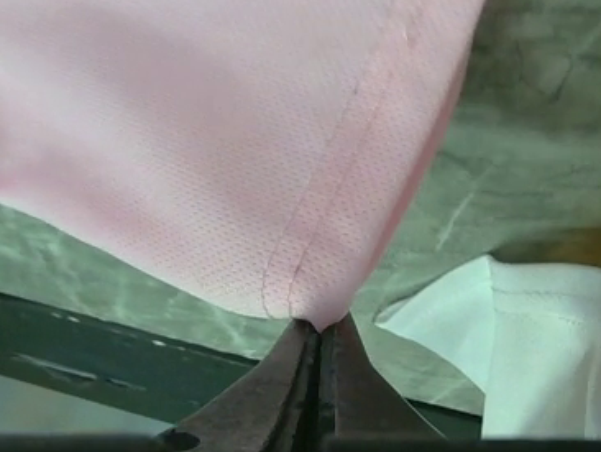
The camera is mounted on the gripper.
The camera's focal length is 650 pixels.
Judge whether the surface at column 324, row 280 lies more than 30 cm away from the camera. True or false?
False.
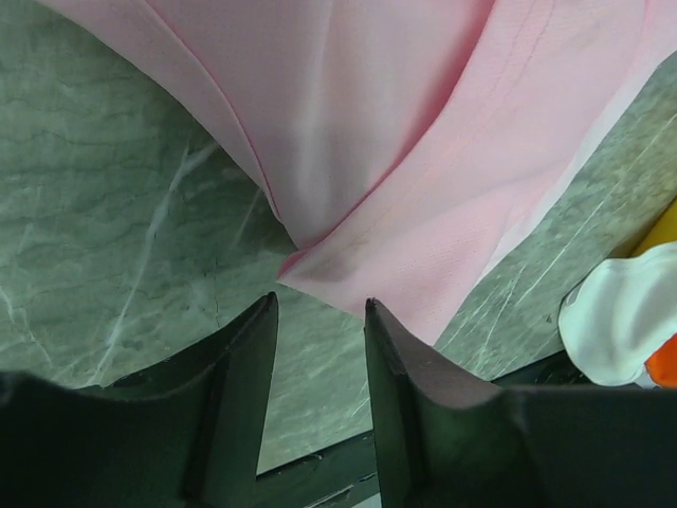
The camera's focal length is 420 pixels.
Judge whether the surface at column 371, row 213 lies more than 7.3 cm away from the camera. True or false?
True.
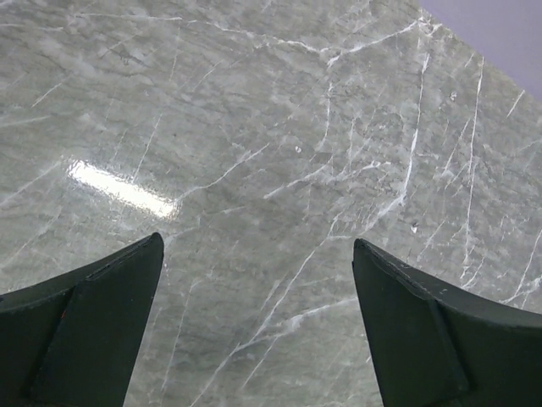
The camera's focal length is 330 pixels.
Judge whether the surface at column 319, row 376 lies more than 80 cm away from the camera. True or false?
False.
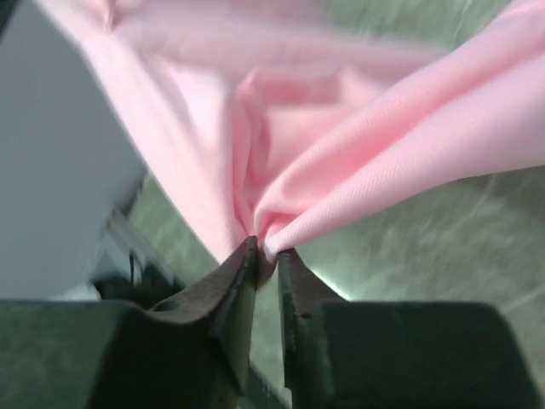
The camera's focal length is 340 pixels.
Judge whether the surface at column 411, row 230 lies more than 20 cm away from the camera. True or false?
True.
